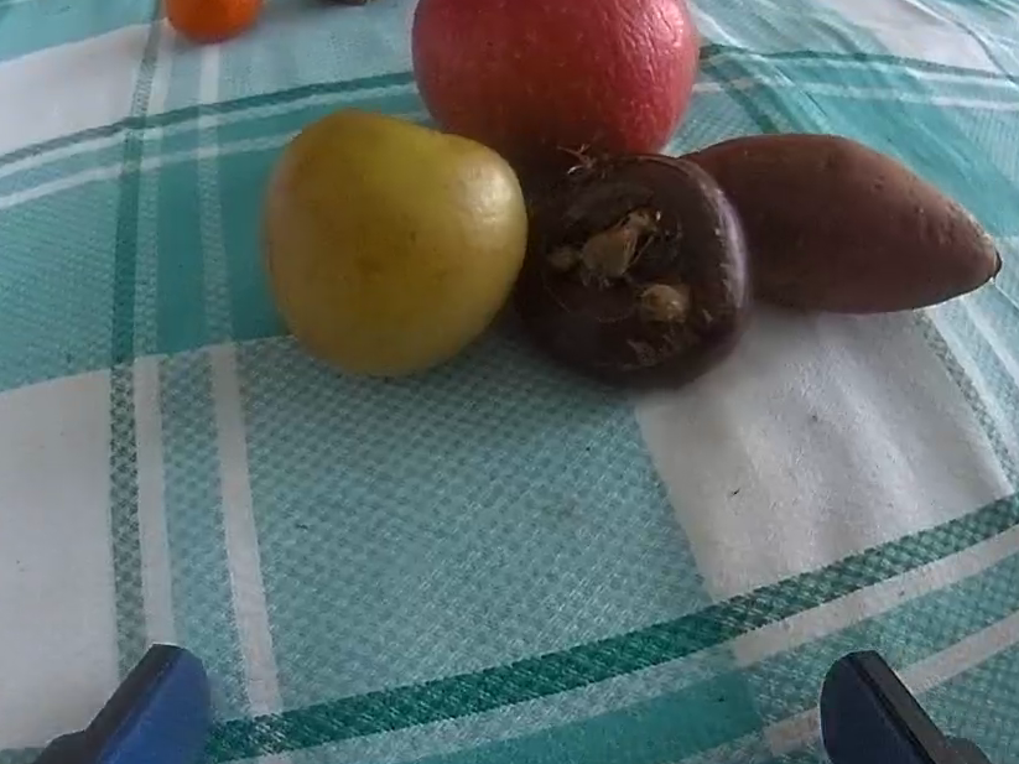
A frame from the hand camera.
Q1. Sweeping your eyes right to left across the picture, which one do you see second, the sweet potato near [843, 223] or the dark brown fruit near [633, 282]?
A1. the dark brown fruit

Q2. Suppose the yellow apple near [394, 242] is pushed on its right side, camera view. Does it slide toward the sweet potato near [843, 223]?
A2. no

